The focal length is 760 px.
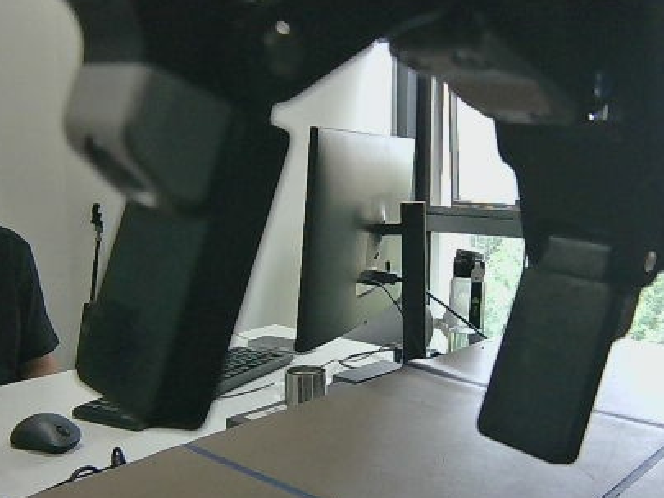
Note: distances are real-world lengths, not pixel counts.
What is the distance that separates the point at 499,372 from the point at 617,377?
3.057ft

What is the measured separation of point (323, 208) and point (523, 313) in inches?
33.91

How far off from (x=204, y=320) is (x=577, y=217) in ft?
0.35

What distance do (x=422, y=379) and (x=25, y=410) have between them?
25.40 inches

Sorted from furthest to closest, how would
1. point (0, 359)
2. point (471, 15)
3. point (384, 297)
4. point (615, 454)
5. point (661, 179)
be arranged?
point (0, 359) → point (384, 297) → point (615, 454) → point (661, 179) → point (471, 15)

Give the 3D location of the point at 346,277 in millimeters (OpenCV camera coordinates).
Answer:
(23, 45, 1181)

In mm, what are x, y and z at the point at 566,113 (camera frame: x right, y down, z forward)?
(54, -31, 175)

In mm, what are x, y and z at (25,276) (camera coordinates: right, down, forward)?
(-619, 56, 1562)

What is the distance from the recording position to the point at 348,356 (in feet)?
5.06

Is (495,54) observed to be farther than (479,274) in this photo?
No

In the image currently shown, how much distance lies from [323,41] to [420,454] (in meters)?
0.70

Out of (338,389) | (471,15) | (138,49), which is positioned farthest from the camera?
(338,389)

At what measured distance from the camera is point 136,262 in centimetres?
16.1

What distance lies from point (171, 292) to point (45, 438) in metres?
1.00

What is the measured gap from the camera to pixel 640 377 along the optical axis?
1070mm

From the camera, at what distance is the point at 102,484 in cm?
72.2

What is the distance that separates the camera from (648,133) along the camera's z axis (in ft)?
0.61

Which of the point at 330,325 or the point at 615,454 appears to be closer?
the point at 615,454

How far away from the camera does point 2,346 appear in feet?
4.89

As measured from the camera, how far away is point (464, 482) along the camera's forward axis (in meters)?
0.72

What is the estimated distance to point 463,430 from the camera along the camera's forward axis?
0.86 metres

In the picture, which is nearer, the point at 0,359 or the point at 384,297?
the point at 384,297

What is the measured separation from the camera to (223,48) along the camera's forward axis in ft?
0.45
